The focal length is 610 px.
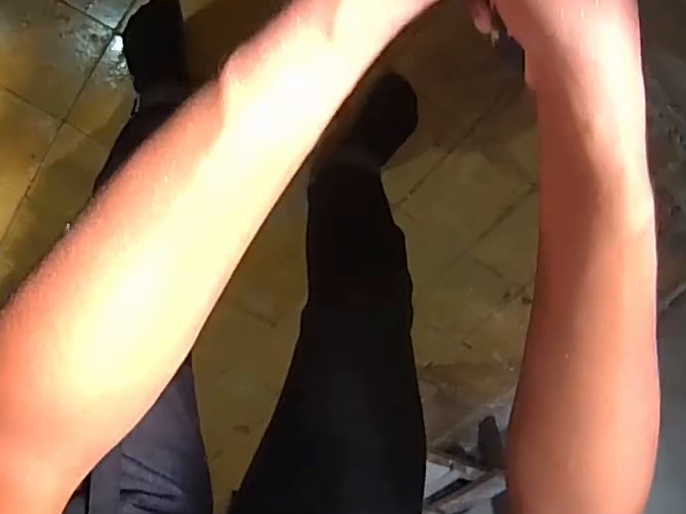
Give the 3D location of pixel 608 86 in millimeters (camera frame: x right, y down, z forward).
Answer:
(96, -57, 193)

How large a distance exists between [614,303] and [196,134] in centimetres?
17.8

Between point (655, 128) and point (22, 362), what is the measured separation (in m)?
1.229

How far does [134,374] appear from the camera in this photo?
0.759 ft

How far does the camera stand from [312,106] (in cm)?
21.5

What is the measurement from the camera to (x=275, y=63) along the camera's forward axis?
0.205m

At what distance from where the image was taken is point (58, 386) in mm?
209

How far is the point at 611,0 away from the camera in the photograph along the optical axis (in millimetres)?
183

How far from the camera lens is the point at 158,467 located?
482 millimetres

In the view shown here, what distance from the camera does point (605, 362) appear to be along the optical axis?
246 mm

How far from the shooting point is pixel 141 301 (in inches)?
8.49

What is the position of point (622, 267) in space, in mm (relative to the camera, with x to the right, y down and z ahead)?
(112, 6, 224)

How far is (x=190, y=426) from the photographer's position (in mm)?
560

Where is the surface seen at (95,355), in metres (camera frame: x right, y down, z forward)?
(-0.092, 0.039, 0.214)
